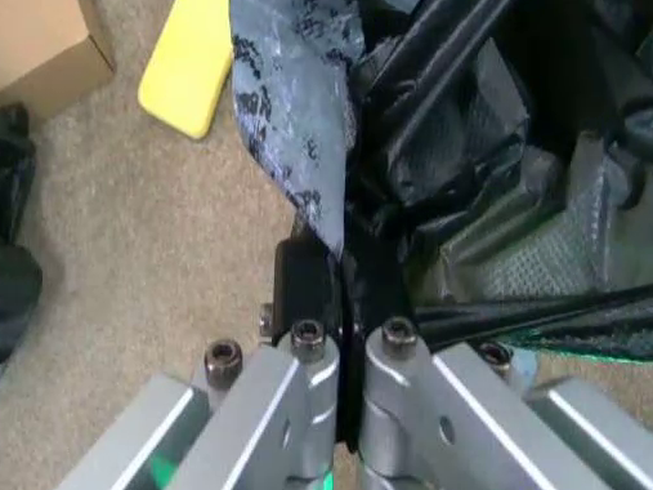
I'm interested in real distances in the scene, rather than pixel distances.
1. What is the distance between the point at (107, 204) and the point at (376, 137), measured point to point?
331 mm
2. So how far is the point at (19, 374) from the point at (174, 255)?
154 mm
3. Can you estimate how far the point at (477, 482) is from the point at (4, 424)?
411 mm
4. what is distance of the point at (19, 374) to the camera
347 mm
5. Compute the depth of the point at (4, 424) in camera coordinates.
339 mm
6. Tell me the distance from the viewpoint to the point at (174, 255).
375 mm
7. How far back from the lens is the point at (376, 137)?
135 mm
